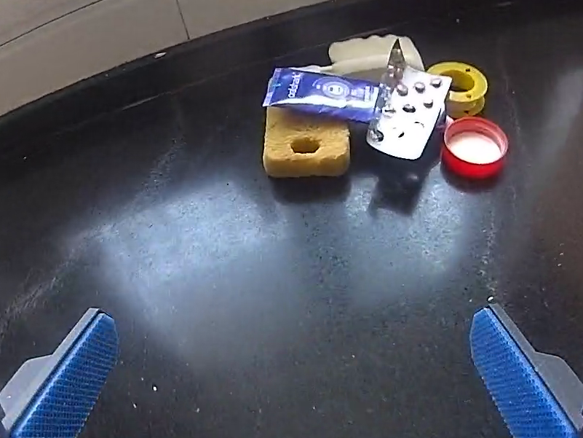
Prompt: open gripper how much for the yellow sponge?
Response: The real width of the yellow sponge is roughly 0.064 meters.

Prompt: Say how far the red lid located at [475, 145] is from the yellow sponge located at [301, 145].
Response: The yellow sponge located at [301, 145] lies at a distance from the red lid located at [475, 145] of about 0.138 meters.

